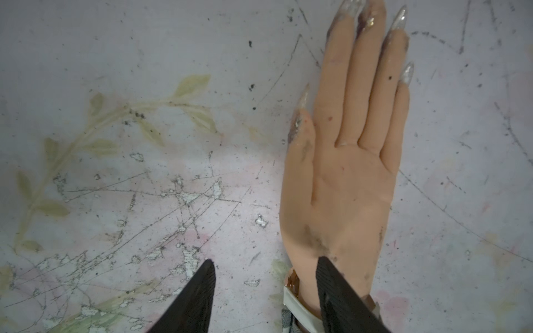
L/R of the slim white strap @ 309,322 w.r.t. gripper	right
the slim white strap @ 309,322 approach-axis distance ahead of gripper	6 millimeters
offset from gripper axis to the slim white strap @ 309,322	right: 30 millimeters; down: 58 millimeters
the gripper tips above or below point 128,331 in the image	above
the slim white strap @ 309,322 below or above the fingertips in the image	below
